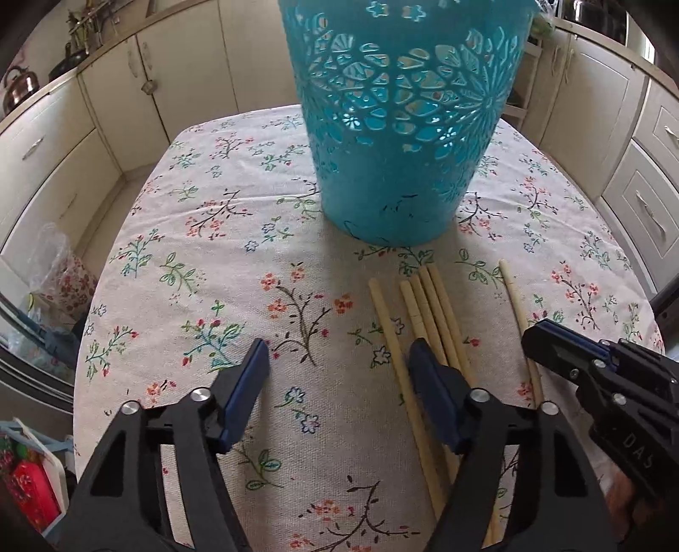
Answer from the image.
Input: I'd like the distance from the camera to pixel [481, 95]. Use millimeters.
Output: Roughly 76 millimeters
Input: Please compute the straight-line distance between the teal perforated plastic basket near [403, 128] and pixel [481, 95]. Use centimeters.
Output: Roughly 3.8 centimeters
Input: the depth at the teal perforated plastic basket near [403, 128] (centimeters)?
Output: Roughly 9.2 centimeters
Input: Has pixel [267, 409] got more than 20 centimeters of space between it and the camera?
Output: No
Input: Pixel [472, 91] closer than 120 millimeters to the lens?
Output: Yes
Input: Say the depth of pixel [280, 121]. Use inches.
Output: Roughly 10.7 inches
